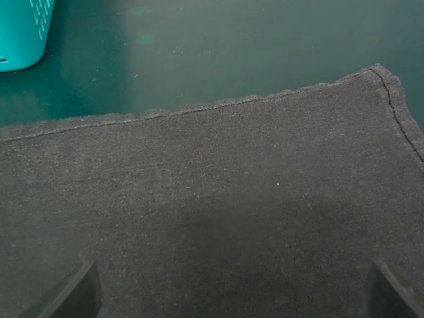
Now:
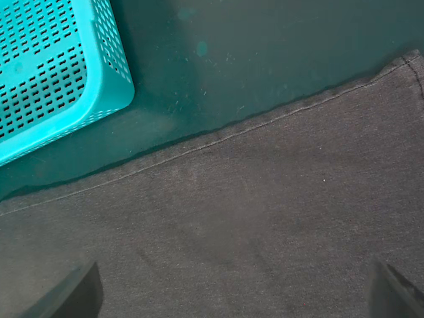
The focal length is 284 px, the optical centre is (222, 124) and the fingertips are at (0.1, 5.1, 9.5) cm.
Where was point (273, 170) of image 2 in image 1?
[206, 160]
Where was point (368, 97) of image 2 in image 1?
[332, 98]
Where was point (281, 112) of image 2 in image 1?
[229, 100]
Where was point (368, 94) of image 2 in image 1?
[332, 94]
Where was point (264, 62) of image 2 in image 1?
[214, 58]
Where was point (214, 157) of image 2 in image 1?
[122, 134]
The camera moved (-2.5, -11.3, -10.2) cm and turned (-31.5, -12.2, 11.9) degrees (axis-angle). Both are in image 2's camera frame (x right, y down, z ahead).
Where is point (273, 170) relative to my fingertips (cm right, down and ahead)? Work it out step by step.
In image 1: (206, 160)
Lens distortion: small
With the camera's turn undone = (206, 160) rotated by (31.5, 12.2, -11.9) degrees = (260, -8)
Disparity in y = -8 - 170 = -178 px
Pixels from centre = -8 - 124 = -132 px
Depth = (focal length * move down - pixels from centre * move ahead) / disparity = (284 * (-11.3) - (-132) * (-10.2)) / (-178) = (-3209.2 - 1346.4) / (-178) = -4555.6 / (-178) = 25.6 cm
Right of the camera: about 4.6 cm
Down from the camera: about 3.9 cm
From the fingertips = (right, down, depth) - fingertips = (4.6, 3.9, 25.6) - (0.1, 5.1, 9.5) = (4.5, -1.2, 16.1) cm
Is that point where the fingertips would close? no
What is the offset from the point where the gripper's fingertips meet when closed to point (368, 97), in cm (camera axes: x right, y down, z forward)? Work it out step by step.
In image 1: (332, 98)
Lens distortion: small
With the camera's turn undone = (332, 98) rotated by (31.5, 12.2, -11.9) degrees = (425, -151)
Disparity in y = -151 - 97 = -248 px
Pixels from centre = -151 - 124 = -275 px
Depth = (focal length * move down - pixels from centre * move ahead) / disparity = (284 * (-11.3) - (-275) * (-10.2)) / (-248) = (-3209.2 - 2805) / (-248) = -6014.2 / (-248) = 24.3 cm
Right of the camera = (x - centre x) * depth / focal length = (368 - 222) * 24.3 / 284 = 12.5 cm
Down from the camera = (y - centre y) * depth / focal length = (97 - 124) * 24.3 / 284 = -2.3 cm
From the fingertips = (right, down, depth) - fingertips = (12.5, -2.3, 24.3) - (0.1, 5.1, 9.5) = (12.4, -7.4, 14.8) cm
Is that point where the fingertips would close? no
